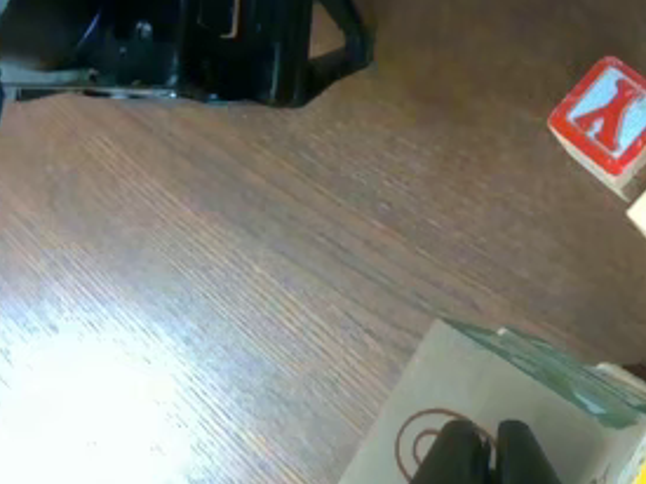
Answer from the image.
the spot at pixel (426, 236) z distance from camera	27.8cm
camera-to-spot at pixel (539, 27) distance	27.0cm
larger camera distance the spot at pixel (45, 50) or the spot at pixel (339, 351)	the spot at pixel (339, 351)
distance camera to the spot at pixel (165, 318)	32.9cm
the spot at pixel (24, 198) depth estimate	38.4cm
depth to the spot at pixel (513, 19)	27.6cm
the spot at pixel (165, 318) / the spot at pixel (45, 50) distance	13.4cm
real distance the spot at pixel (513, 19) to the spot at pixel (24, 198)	24.0cm
